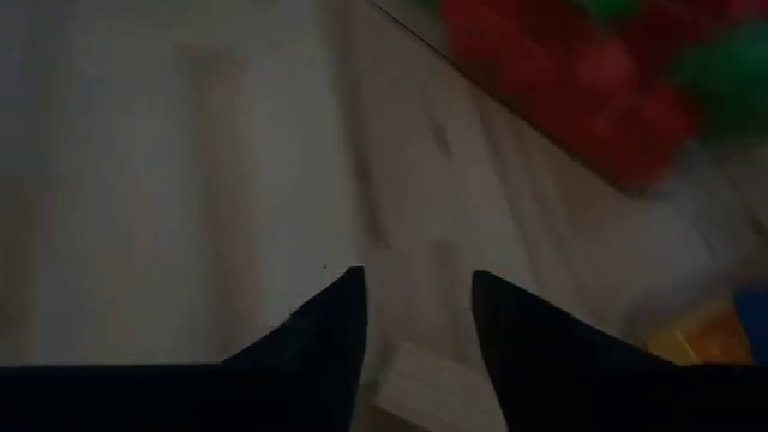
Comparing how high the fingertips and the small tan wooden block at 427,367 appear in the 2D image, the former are higher.
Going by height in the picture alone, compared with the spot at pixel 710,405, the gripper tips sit higher.
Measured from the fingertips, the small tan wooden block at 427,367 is 6.8 cm away.
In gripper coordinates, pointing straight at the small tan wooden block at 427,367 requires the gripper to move down.
